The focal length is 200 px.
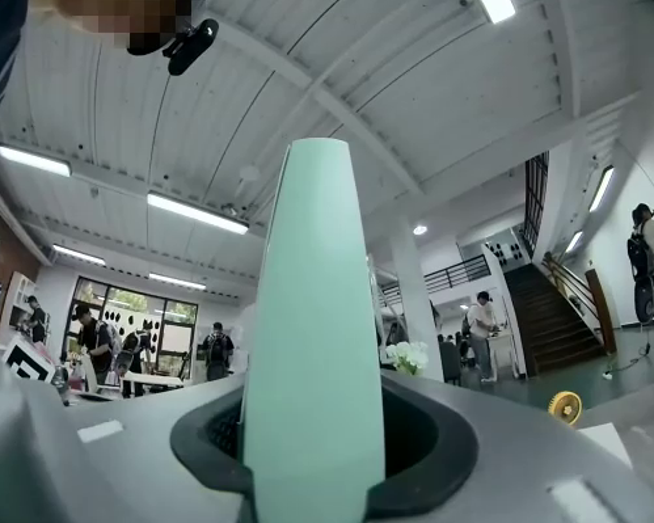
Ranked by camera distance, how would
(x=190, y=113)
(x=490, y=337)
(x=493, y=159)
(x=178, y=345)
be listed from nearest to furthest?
(x=190, y=113), (x=493, y=159), (x=490, y=337), (x=178, y=345)

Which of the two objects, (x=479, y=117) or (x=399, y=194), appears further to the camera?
(x=399, y=194)

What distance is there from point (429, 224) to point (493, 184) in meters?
2.373

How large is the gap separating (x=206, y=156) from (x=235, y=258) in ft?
7.197

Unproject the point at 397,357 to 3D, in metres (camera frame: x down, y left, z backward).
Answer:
(0.312, -0.233, -0.589)

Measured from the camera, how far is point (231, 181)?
6.654 ft

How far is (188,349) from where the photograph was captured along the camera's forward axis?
454.7cm

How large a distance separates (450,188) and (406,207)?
549 mm

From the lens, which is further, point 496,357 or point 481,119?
point 496,357

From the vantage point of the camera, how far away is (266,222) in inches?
106.53

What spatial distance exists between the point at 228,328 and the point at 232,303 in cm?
75.1

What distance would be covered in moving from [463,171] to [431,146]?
47.5 centimetres

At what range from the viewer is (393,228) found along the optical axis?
7.735 feet

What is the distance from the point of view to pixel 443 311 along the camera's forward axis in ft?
20.465

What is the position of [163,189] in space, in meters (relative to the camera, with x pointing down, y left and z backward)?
(-0.895, 1.986, -1.929)

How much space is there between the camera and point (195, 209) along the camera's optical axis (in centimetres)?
184.7

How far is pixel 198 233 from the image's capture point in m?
2.799

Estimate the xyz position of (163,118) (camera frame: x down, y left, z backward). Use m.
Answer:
(-1.299, 1.458, -1.245)

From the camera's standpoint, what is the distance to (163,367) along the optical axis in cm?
392.4

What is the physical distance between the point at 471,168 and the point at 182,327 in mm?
6919

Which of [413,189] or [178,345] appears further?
[178,345]

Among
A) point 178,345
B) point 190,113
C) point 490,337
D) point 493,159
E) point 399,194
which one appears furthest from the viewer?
point 178,345

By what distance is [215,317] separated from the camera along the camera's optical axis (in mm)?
5091
